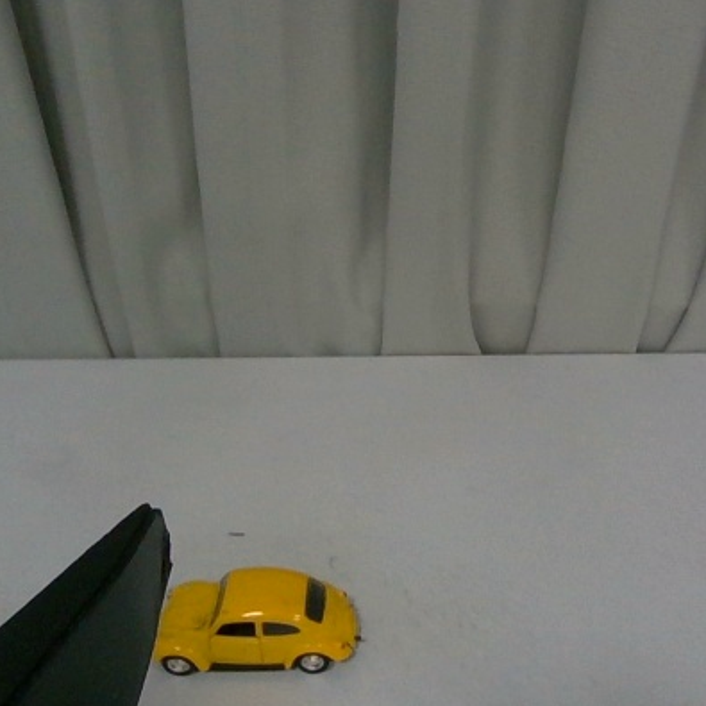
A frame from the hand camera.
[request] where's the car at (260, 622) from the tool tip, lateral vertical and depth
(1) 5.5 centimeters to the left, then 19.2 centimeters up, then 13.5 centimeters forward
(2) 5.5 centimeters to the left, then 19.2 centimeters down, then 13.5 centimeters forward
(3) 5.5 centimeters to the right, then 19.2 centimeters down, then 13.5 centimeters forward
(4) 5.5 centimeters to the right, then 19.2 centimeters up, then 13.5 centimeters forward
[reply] 2
